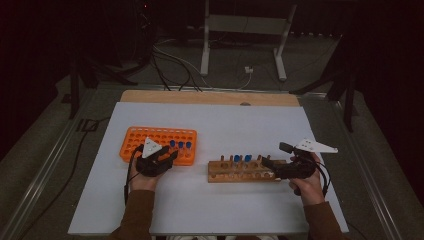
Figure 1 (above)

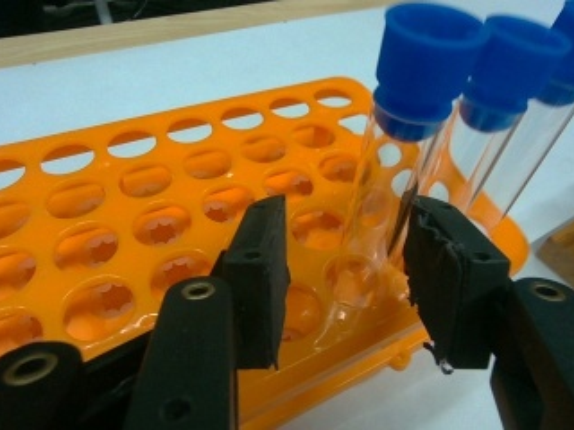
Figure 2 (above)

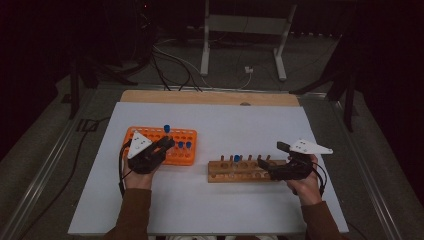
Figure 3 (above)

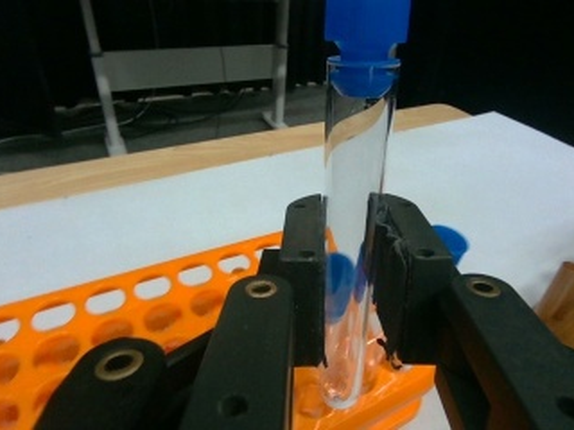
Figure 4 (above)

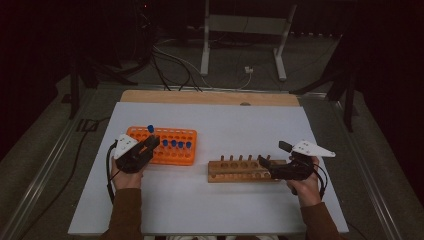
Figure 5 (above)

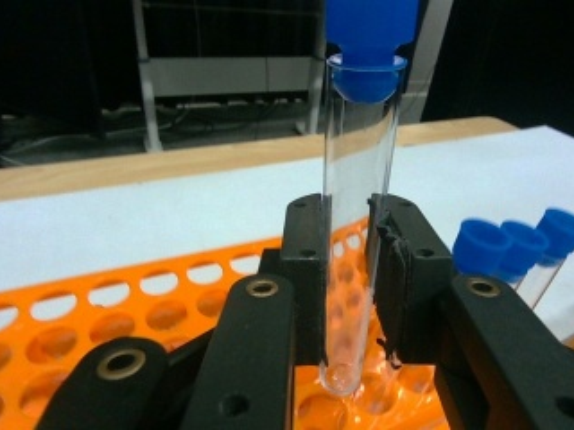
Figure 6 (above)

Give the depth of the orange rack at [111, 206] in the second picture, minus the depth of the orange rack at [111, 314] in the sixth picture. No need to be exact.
-5 cm
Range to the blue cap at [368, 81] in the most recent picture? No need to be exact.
6 cm
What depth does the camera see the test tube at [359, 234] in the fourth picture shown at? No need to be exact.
8 cm
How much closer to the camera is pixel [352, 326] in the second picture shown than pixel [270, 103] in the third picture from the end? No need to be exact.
212 cm
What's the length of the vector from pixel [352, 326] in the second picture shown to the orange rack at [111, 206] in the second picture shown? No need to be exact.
9 cm
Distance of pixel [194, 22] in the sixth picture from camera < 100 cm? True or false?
false
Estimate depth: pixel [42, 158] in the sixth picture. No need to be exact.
164 cm
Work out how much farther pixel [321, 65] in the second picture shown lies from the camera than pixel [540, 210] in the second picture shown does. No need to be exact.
10 cm
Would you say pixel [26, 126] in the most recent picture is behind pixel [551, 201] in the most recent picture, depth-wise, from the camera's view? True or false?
true
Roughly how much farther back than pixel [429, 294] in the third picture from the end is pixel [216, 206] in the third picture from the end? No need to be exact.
28 cm
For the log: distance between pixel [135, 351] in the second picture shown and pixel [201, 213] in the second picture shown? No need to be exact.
7 cm
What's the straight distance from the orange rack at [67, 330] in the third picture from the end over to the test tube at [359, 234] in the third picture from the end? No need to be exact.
16 cm
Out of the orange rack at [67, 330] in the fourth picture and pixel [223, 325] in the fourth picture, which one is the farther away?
the orange rack at [67, 330] in the fourth picture
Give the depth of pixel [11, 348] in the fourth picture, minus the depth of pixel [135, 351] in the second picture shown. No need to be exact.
11 cm
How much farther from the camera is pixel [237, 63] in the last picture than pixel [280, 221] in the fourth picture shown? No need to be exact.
133 cm
